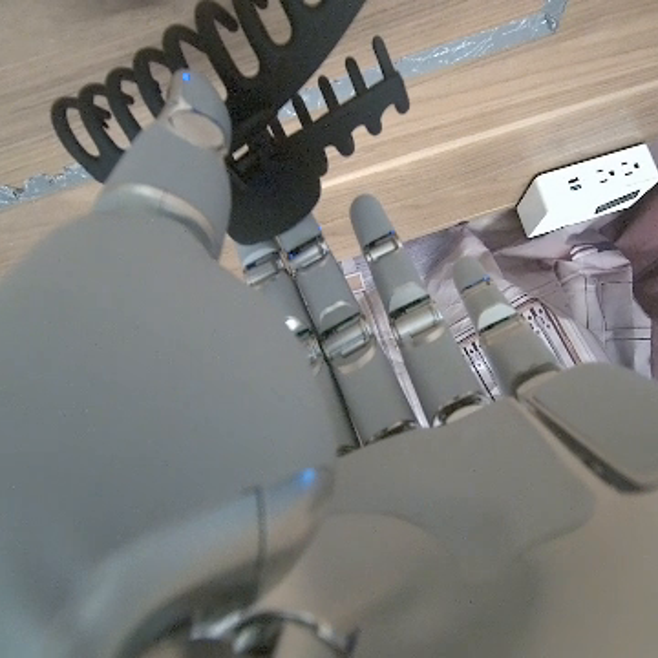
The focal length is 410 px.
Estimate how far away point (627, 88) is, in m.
0.38
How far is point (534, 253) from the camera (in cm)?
53.5
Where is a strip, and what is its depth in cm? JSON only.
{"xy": [591, 189], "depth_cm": 47.2}
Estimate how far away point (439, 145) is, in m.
0.37
